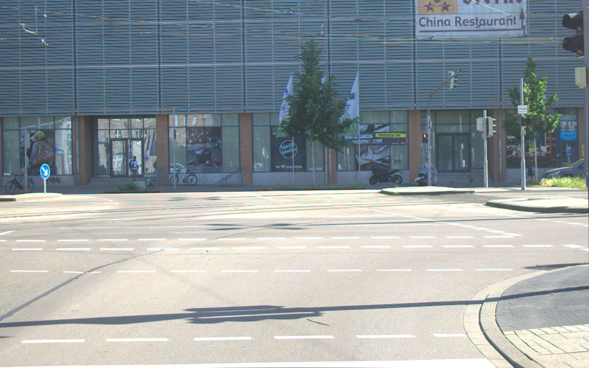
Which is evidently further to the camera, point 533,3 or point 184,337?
point 533,3

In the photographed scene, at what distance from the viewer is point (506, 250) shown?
56.4 feet

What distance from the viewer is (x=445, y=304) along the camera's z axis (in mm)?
11279

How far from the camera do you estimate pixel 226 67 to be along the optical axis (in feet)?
218

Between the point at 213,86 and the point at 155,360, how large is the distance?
59.0 meters

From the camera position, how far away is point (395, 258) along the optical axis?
15768 millimetres

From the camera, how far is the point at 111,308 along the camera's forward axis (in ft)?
35.2

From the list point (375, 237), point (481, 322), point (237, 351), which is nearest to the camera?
point (237, 351)

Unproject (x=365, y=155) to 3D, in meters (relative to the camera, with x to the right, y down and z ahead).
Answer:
(4.63, -1.53, 66.72)

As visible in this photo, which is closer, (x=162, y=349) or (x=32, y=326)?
(x=162, y=349)

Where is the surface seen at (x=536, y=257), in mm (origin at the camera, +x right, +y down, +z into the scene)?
(3753, 1175, 16197)

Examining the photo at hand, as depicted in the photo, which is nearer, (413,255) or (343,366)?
(343,366)

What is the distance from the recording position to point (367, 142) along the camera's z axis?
219 ft

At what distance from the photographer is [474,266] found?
1499 cm

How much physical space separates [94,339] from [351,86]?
57872 mm

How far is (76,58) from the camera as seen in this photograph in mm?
66942

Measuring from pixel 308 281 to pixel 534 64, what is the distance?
55.3 m

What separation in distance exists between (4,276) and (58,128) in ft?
183

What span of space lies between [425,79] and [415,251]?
1971 inches

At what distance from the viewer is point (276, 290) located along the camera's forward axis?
40.4ft

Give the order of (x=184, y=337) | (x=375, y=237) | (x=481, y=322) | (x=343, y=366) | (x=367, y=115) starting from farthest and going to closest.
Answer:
(x=367, y=115)
(x=375, y=237)
(x=481, y=322)
(x=184, y=337)
(x=343, y=366)

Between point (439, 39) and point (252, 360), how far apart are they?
195 ft

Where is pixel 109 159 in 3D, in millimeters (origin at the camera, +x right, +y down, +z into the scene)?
(-12131, -1373, 69506)
